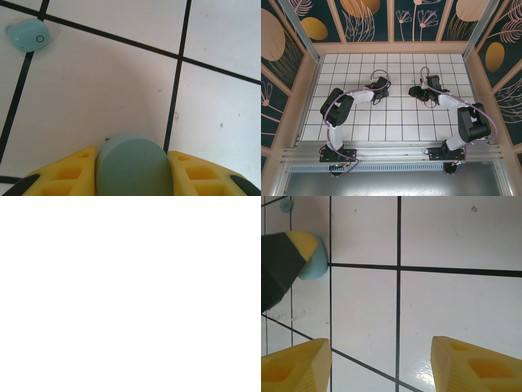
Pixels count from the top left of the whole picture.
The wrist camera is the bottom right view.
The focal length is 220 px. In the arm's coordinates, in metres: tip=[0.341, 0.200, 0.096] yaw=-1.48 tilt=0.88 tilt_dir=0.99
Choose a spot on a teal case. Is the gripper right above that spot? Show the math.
Teal case: pixel (316, 266)
Going straight down, the gripper lands at: (464, 318)
Gap right in the image: about -0.158 m
Gap up in the image: about 0.042 m
Image right, in the arm's axes = (cos(yaw), sin(yaw)) = (cos(-1.48), sin(-1.48)) = (0.091, -0.996)
Image up, in the arm's axes = (-sin(yaw), cos(yaw)) = (0.996, 0.091)
Move = gap right * image right + gap up * image up = -0.158 * (0.091, -0.996) + 0.042 * (0.996, 0.091) = (0.027, 0.161) m
New position = tip + move = (0.341, 0.200) + (0.027, 0.161) = (0.368, 0.361) m
Length of the move = sqrt(0.027^2 + 0.161^2) = 0.163 m
Lined up (within 0.02 m)? 0.163 >= 0.02, so no
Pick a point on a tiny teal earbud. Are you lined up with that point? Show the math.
Tiny teal earbud: pixel (285, 205)
Going straight down, the gripper lands at: (464, 318)
Gap right in the image: about -0.245 m
Gap up in the image: about 0.133 m
Image right, in the arm's axes = (cos(yaw), sin(yaw)) = (cos(-1.48), sin(-1.48)) = (0.091, -0.996)
Image up, in the arm's axes = (-sin(yaw), cos(yaw)) = (0.996, 0.091)
Move = gap right * image right + gap up * image up = -0.245 * (0.091, -0.996) + 0.133 * (0.996, 0.091) = (0.110, 0.256) m
New position = tip + move = (0.341, 0.200) + (0.110, 0.256) = (0.451, 0.456) m
Length of the move = sqrt(0.110^2 + 0.256^2) = 0.279 m
Lined up (within 0.02 m)? 0.279 >= 0.02, so no
